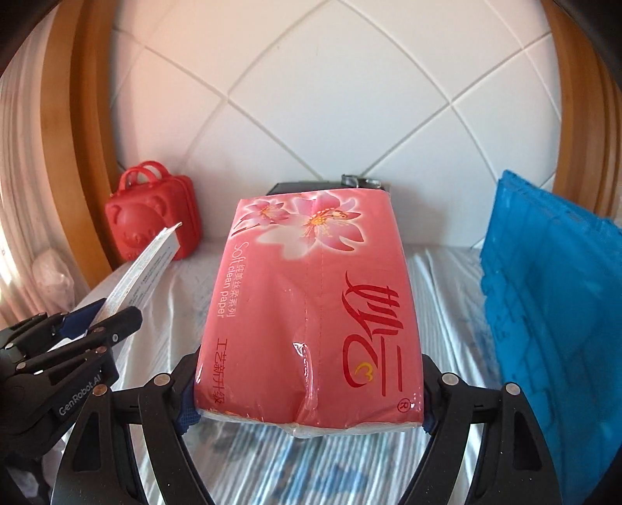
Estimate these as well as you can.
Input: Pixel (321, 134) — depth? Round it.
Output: Approximately 57 centimetres.
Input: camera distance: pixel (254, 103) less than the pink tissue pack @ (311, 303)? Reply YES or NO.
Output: NO.
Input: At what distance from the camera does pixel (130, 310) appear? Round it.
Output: Approximately 13 centimetres.
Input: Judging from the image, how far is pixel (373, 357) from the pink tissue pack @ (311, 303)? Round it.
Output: Approximately 3 centimetres.
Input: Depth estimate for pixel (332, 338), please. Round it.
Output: Approximately 7 centimetres.
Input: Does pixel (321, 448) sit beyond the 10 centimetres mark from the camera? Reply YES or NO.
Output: YES.
